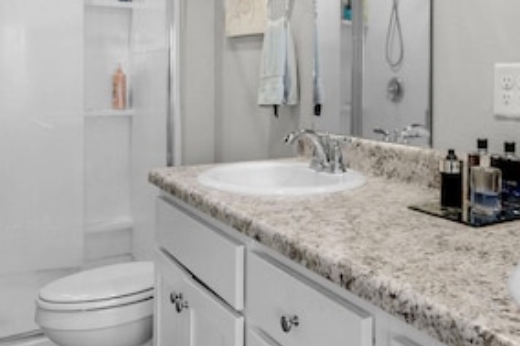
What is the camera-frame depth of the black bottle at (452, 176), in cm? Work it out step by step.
Edge pixels: (451, 149), (450, 210)
Physical span across the line of sight ≈ 13.4 cm
Apparent span = sqrt((451 - 450)^2 + (210 - 149)^2) = 61 px
Focal length ≈ 590 px
Distance = focal length * physical span / apparent span = 590 * 13.4 / 61 = 129.6 cm
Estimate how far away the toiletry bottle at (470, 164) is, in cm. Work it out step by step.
Edge pixels: (483, 137), (466, 223)
Physical span across the line of sight ≈ 19.0 cm
Apparent span = sqrt((483 - 466)^2 + (223 - 137)^2) = 88 px
Distance = focal length * physical span / apparent span = 590 * 19.0 / 88 = 127.4 cm
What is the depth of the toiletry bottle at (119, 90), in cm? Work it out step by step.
Edge pixels: (119, 64), (119, 110)
Physical span across the line of sight ≈ 22.5 cm
Apparent span = 110 - 64 = 46 px
Distance = focal length * physical span / apparent span = 590 * 22.5 / 46 = 288.6 cm
